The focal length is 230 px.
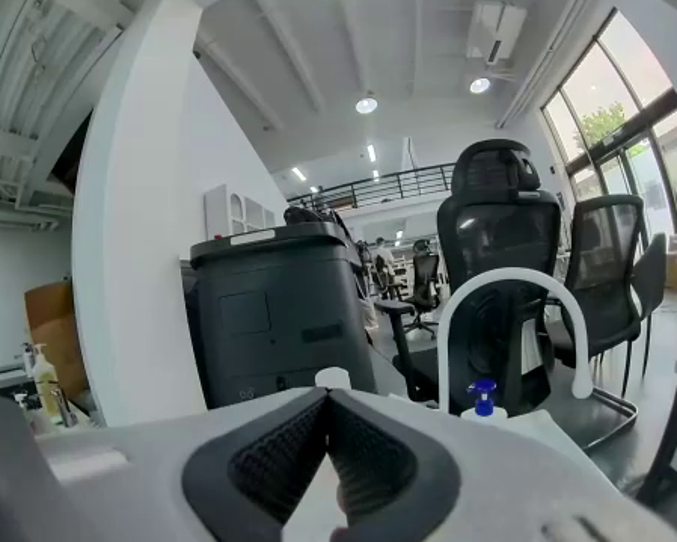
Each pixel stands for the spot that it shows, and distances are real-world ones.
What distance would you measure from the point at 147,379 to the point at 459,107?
7.13m

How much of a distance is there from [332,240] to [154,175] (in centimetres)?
56.6

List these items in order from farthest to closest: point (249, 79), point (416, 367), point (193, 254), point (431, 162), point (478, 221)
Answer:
point (431, 162)
point (249, 79)
point (416, 367)
point (193, 254)
point (478, 221)

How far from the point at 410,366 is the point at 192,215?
6.298 feet

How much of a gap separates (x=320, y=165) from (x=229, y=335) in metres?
6.04

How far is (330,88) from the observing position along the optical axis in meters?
4.64

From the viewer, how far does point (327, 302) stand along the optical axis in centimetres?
66.3

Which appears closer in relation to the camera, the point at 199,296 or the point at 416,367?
the point at 199,296

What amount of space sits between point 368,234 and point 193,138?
4334mm

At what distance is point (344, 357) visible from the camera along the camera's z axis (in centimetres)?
65.3

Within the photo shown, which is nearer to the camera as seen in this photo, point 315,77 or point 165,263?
point 165,263

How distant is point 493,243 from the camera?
52.4 centimetres

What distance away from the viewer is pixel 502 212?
1.689 ft

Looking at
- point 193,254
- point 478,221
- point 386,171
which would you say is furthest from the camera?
point 386,171

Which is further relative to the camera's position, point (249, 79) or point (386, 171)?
point (386, 171)

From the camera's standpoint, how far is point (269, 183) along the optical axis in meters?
3.32

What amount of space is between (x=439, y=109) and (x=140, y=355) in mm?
6869

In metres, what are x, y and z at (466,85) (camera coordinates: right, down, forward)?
(3.068, -4.452, 4.185)

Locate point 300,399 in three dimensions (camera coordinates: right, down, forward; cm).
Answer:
(-1.7, 5.7, 9.3)

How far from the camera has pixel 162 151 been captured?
1.806 ft

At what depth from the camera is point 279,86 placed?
4.42 m

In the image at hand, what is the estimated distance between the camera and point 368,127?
5.24 m

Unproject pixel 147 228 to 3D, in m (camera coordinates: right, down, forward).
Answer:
(-0.506, -0.115, 0.493)
